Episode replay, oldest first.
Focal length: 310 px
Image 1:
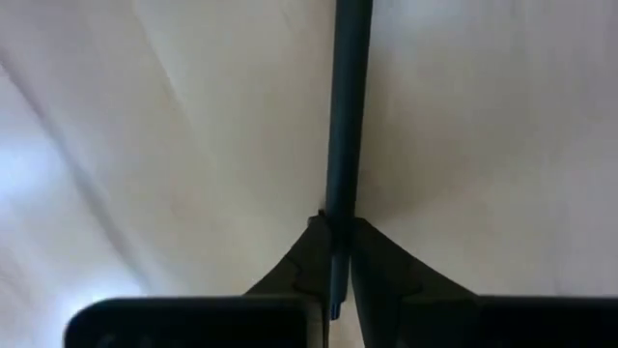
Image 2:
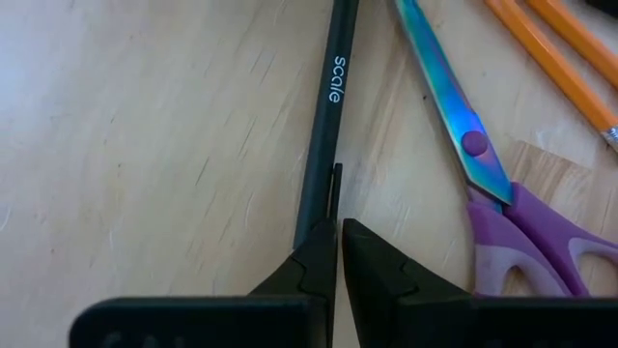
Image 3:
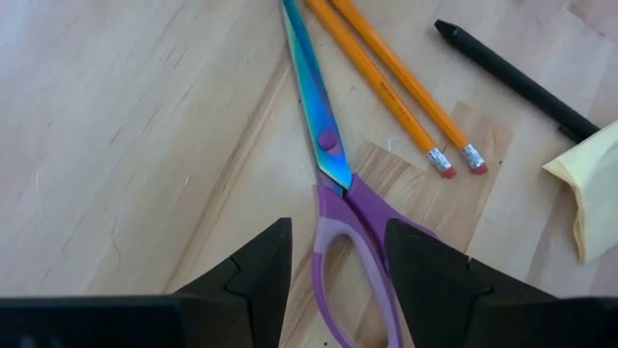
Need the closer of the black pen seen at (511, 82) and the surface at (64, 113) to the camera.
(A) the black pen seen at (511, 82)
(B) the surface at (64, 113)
B
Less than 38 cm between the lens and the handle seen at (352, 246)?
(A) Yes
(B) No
A
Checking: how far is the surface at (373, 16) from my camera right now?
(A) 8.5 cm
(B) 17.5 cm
B
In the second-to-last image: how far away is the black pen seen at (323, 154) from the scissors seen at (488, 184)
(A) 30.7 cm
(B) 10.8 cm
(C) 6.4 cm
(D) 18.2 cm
C
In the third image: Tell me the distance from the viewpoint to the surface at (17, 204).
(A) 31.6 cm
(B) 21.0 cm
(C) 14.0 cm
C
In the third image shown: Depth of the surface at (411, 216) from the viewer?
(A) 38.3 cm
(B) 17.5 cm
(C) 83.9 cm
B
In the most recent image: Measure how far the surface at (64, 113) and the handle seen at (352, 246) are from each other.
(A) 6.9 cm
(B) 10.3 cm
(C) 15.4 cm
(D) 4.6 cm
C
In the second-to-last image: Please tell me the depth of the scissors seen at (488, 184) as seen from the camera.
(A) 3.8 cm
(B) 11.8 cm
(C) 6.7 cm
B
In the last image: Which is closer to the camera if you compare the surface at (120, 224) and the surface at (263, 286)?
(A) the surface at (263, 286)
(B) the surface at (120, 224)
A
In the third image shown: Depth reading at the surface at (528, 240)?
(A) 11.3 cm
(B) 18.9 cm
B
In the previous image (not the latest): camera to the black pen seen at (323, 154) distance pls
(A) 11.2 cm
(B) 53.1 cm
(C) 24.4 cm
A
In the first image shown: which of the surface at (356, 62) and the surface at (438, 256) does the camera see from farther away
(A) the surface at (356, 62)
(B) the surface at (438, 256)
B
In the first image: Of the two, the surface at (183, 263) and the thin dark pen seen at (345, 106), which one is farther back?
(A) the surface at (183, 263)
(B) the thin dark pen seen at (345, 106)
A
